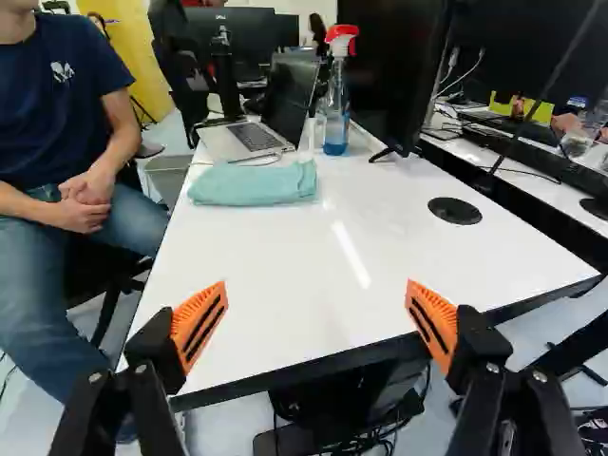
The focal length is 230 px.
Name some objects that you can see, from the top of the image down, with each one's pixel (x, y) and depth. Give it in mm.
1. black monitor: [253, 33], 1712 mm
2. blue spray bottle: [339, 38], 476 mm
3. black monitor: [523, 41], 480 mm
4. black monitor: [400, 45], 451 mm
5. silver laptop: [292, 83], 639 mm
6. teal folded towel: [227, 184], 442 mm
7. black office chair: [93, 270], 729 mm

